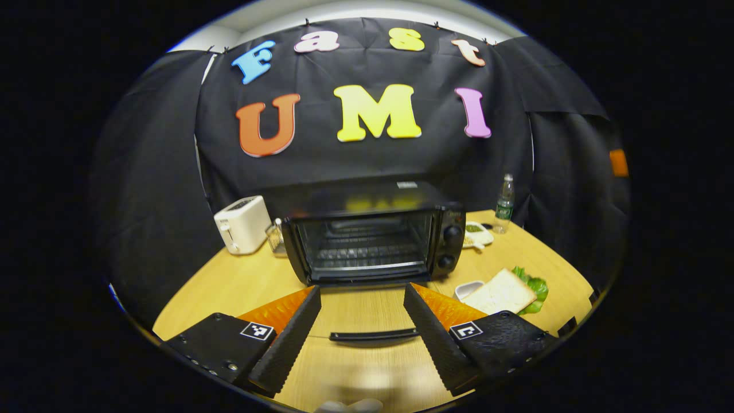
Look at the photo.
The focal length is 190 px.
(1) What distance is point (469, 190) from the camera at in inches? Just the number.
Solution: 27.8
(2) From where the camera is, is point (317, 274) the more distant one compared to point (404, 169)? Return a boolean.
Solution: False
(3) How much more distant than point (292, 278) is point (409, 149) in inches? Just the number.
Solution: 10.3
(4) What depth does the camera see point (432, 149) at in inches? Just the number.
Solution: 25.2
(5) Estimate depth: point (226, 164). (in inches) Just the number.
Solution: 23.9
